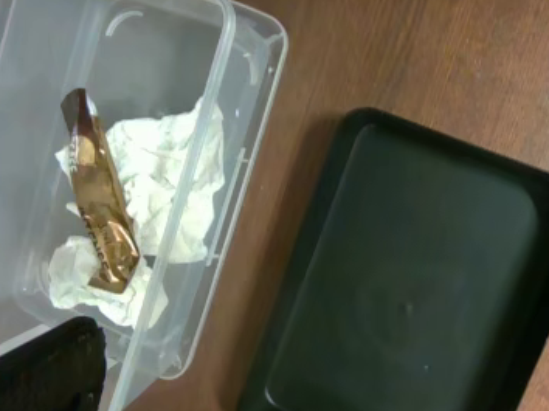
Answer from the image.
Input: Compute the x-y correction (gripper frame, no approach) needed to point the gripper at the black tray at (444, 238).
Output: Go 7.7 cm right and 14.1 cm down.
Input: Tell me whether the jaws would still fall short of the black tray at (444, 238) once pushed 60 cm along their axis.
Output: no
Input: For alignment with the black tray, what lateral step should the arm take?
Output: For the black tray: 7.7 cm right.
